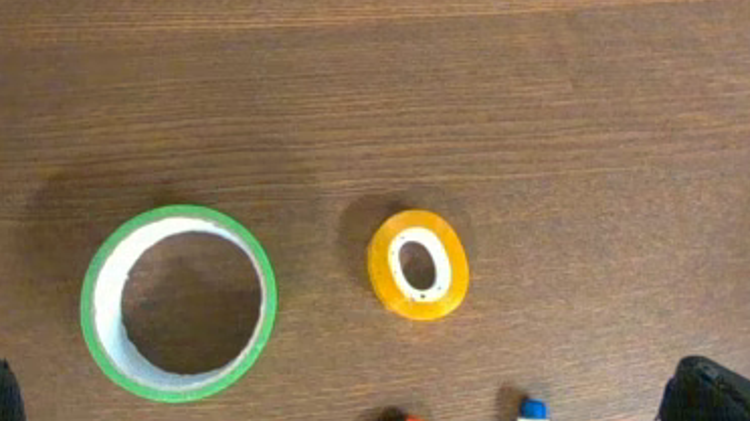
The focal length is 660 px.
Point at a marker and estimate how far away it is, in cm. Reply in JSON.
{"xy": [534, 415], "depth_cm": 34.0}
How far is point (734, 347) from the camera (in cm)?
37.1
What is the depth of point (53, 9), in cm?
38.5
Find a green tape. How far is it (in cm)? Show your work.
Pixel: (166, 223)
Edge pixels: (107, 374), (249, 233)
Span in the image = √((249 − 107)² + (374 − 233)²) = 200 px
Real span ≈ 8.9 cm
Depth = focal length × real span ÷ span in the image = 660 × 8.9 ÷ 200 = 29.4 cm
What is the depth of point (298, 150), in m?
0.377
